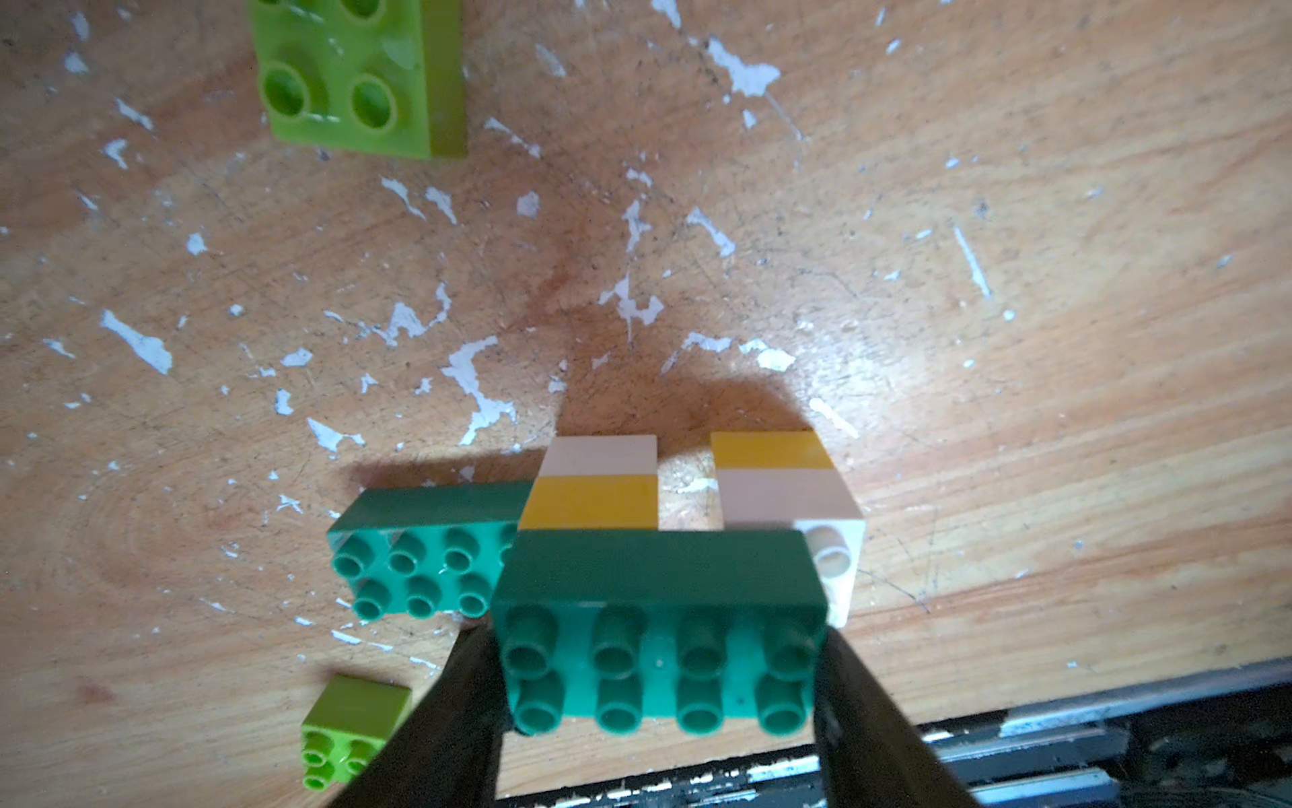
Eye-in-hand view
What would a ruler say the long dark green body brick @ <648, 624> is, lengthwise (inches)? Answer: 2.4 in
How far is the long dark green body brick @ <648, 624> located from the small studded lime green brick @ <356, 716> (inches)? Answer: 6.5 in
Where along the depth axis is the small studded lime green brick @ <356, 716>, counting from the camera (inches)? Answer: 6.9 in
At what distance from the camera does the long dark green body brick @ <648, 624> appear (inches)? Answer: 3.3 in
